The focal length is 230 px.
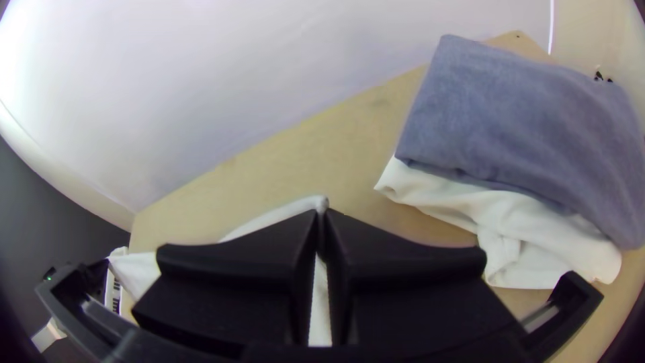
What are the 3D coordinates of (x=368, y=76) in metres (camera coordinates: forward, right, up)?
(0.448, 0.093, 0.159)

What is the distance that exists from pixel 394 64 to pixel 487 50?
25.6cm

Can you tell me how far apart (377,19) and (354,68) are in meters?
0.112

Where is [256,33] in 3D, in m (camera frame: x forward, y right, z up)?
(0.360, -0.118, 0.216)

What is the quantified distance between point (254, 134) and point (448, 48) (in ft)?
1.509

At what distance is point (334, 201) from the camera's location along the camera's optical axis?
0.907ft

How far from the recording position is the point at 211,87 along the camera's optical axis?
1.423ft

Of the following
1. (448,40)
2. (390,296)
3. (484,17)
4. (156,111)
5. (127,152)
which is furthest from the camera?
(127,152)

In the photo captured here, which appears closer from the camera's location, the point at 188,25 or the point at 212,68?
the point at 188,25

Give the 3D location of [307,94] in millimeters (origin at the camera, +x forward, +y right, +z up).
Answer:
(472, -33, 125)

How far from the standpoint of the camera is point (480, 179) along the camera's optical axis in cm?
16.2

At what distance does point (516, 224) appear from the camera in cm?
12.8

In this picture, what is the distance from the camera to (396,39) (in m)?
0.388

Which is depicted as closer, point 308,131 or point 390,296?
point 390,296

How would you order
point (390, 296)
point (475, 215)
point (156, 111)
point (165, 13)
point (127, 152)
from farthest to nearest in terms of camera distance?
point (127, 152) > point (156, 111) > point (165, 13) > point (475, 215) > point (390, 296)

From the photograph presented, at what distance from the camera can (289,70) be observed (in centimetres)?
42.8

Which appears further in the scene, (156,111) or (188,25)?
(156,111)

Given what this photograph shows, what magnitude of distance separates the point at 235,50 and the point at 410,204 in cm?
38.7

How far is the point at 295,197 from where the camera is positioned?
308mm

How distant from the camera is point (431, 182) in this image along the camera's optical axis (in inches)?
7.74

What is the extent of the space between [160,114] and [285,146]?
0.363 meters

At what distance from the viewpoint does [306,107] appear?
497 mm

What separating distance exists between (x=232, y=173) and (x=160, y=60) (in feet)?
0.938
